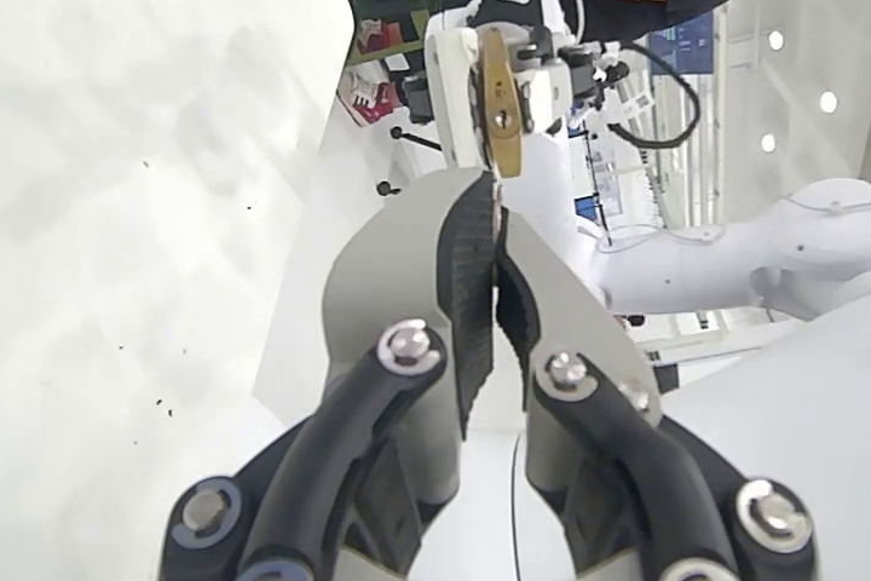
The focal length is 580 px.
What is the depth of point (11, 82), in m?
0.235
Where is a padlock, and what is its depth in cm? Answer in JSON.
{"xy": [500, 115], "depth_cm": 20.6}
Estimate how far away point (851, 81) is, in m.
4.500
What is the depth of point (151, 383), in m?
0.280
